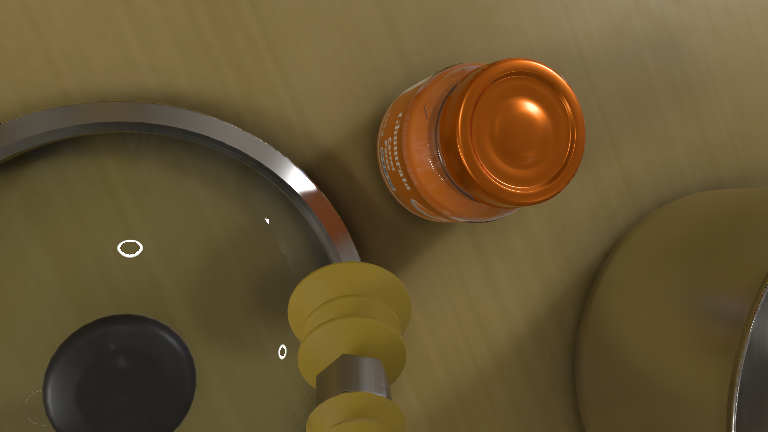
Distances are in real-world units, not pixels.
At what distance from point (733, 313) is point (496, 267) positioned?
0.095 meters

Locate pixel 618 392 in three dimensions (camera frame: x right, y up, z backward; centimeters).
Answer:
(9.8, -7.4, -25.5)

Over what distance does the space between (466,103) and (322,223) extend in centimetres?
7.6

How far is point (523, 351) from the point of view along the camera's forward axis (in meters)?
0.279

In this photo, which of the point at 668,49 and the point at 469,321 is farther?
the point at 668,49

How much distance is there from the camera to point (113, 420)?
0.171m

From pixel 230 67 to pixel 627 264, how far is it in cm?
19.0

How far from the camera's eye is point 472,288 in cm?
27.1

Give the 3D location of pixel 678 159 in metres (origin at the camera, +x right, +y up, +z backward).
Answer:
(0.148, 0.028, -0.307)

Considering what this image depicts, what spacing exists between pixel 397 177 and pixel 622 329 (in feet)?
0.382

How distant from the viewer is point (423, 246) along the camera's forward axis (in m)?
0.263

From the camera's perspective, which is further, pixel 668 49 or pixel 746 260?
pixel 668 49

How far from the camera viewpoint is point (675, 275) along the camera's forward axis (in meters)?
0.244

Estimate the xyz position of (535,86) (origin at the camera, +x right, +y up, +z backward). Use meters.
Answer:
(0.050, 0.043, -0.202)

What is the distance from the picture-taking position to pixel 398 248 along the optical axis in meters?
0.260

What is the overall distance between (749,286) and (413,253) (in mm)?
125

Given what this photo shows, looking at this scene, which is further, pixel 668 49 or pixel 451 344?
pixel 668 49

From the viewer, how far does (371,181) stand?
256 millimetres

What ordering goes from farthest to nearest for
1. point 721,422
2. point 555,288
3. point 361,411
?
1. point 555,288
2. point 721,422
3. point 361,411

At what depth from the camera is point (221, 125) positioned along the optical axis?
22.5cm

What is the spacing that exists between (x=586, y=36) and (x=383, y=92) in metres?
0.107

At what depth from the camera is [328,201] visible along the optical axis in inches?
9.40

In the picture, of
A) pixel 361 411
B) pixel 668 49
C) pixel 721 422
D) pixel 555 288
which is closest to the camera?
pixel 361 411
